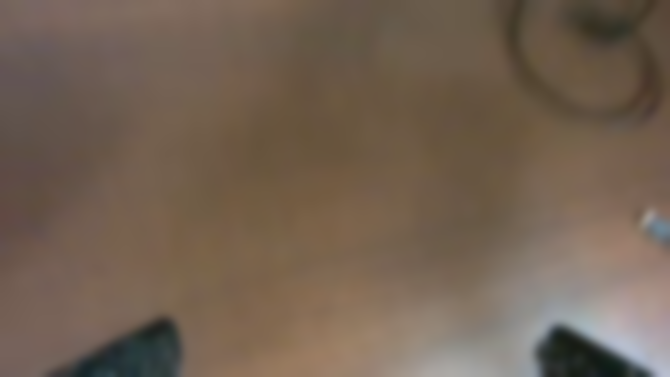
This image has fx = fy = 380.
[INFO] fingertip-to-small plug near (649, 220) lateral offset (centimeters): right by 28.4
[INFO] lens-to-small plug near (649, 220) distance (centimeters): 38.1
